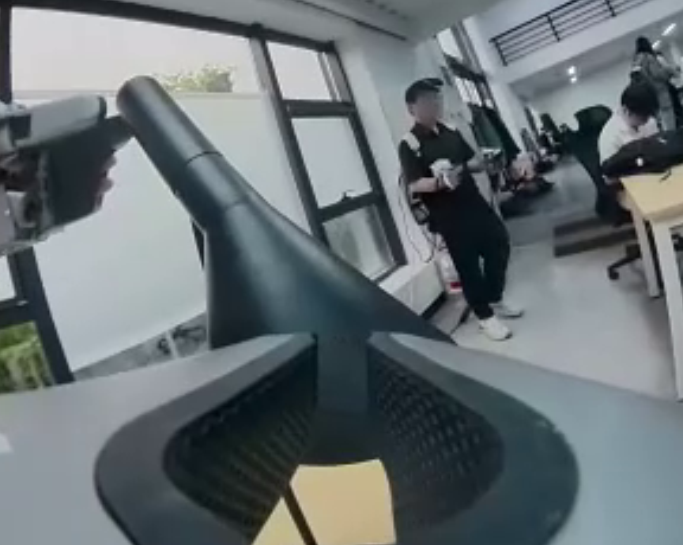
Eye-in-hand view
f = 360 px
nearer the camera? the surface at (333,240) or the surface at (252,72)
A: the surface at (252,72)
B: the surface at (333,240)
A
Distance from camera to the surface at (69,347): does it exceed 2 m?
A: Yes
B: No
B
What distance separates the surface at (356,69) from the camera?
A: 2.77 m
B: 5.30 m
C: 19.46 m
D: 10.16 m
A
